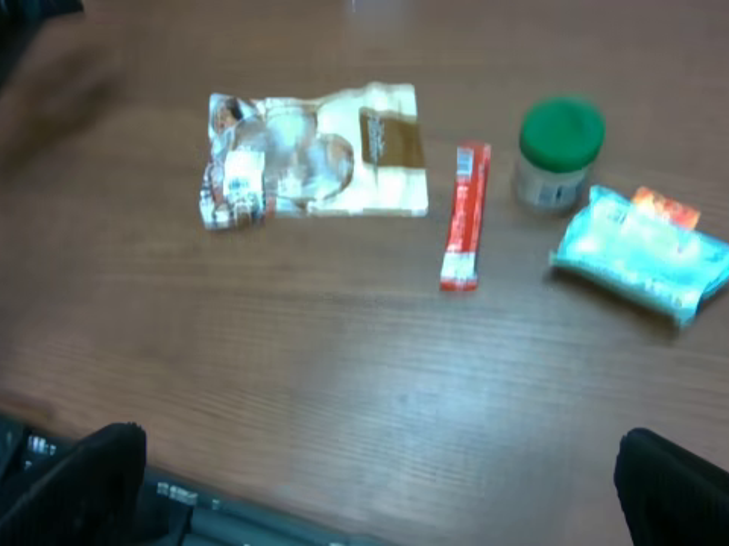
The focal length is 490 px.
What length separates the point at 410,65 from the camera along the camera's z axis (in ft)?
1.823

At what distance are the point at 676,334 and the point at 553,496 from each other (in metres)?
0.166

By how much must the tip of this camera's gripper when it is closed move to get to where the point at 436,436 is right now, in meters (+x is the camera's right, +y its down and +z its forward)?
(0.055, 0.097, 0.301)

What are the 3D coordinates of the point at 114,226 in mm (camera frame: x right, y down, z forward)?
(-271, -50, 544)

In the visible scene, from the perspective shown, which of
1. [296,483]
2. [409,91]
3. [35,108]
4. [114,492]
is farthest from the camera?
[35,108]

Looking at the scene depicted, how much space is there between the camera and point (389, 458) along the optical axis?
1.301 ft

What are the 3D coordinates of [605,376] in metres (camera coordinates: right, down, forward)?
(0.194, 0.084, 0.389)

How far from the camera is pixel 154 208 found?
1.782ft

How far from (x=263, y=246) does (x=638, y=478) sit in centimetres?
44.3

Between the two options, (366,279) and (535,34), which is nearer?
(366,279)

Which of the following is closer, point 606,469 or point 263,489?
point 606,469

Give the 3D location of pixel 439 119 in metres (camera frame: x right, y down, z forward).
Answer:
(0.080, -0.164, 0.519)

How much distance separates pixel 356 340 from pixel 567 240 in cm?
20.2

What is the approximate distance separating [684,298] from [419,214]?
0.768 feet

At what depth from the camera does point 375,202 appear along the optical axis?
48.9 centimetres

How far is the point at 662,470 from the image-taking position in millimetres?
78

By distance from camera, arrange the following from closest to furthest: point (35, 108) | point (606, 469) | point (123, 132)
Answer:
point (606, 469) → point (123, 132) → point (35, 108)

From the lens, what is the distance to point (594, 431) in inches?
14.75

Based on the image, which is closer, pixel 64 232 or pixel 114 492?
pixel 114 492

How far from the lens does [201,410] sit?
1.453 feet

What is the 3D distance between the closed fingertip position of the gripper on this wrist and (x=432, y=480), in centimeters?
32.0

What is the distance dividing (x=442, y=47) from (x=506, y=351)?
0.357 metres

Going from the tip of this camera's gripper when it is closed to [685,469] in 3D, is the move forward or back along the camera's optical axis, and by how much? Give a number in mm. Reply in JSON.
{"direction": "back", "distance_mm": 22}

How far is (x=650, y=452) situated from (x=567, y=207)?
15.76 inches

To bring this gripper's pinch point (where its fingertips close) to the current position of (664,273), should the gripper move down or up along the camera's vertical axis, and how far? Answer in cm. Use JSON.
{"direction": "up", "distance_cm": 3.4}

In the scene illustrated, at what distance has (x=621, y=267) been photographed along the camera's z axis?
388 mm

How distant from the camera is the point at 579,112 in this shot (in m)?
0.393
